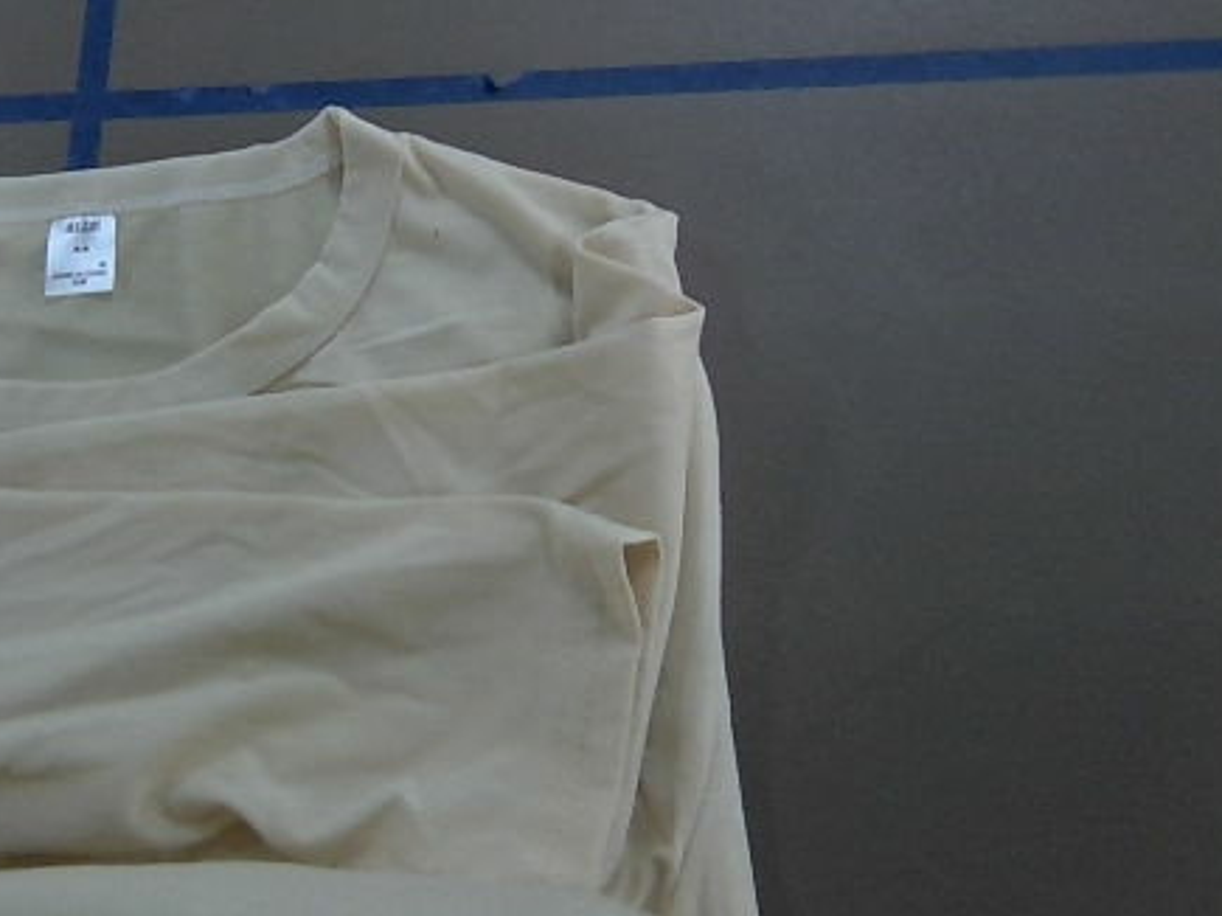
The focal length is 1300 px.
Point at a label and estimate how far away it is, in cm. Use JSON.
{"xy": [77, 262], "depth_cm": 38.5}
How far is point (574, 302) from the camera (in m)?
0.36
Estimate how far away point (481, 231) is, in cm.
37.7
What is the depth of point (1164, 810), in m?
0.31
